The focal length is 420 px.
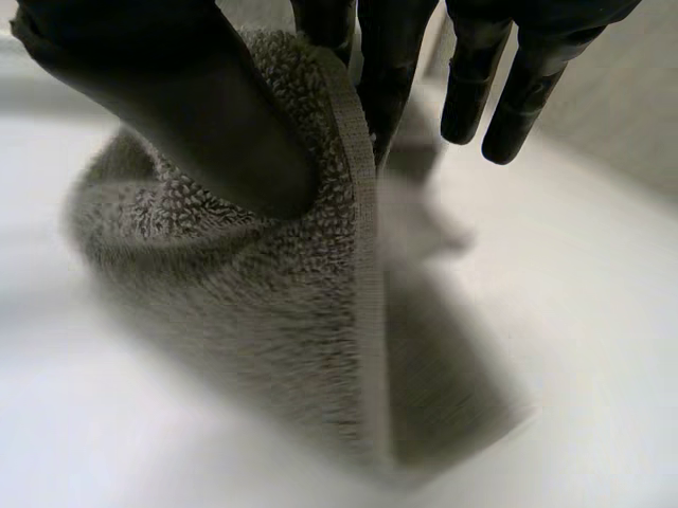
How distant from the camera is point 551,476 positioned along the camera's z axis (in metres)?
0.197

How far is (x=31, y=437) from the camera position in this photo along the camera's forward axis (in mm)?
162

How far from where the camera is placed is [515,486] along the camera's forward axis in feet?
0.622

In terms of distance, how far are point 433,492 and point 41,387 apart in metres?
0.174

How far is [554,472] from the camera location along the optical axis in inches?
7.86

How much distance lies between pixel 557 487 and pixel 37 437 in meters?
0.227

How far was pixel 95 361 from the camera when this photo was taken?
0.618ft

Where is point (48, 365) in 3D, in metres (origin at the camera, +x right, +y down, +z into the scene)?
(-0.127, 0.051, 0.183)

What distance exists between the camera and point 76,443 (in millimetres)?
163

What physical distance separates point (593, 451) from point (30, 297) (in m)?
0.298

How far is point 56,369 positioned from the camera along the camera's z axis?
18.3cm

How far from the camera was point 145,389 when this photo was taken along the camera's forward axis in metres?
0.183

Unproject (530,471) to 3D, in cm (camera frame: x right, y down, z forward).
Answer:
(9.3, 10.6, 19.7)

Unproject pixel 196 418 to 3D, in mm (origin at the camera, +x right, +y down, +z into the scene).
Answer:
(-59, 72, 177)

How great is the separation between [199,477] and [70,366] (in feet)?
0.258

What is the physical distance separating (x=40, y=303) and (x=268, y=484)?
0.144 m

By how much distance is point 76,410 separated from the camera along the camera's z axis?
172 mm

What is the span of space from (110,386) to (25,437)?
33 millimetres
